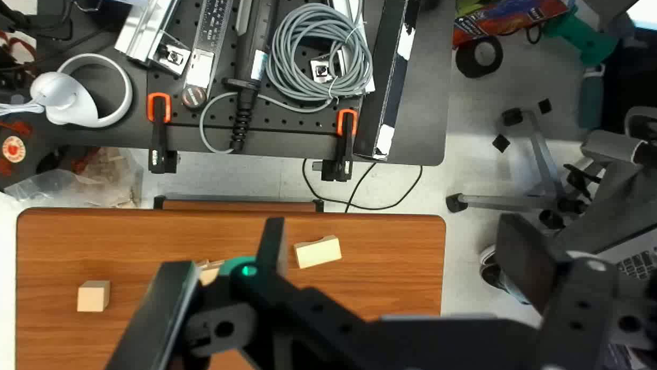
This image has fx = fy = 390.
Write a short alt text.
A robot's wrist view looking down on a wooden surface with small blocks, beside a dark bench holding cables and clamps.
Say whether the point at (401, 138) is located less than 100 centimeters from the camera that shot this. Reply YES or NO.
YES.
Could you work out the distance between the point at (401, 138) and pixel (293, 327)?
54.9 centimeters.
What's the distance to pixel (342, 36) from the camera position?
51.7 centimeters.
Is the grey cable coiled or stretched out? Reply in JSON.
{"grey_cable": "coiled"}
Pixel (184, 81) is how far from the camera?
54.2 centimeters.
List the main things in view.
Wooden tabletop, pale blocks, coiled grey cable, orange-and-black clamps, perforated board, white ring-shaped device, black gripper, chair base, shoe
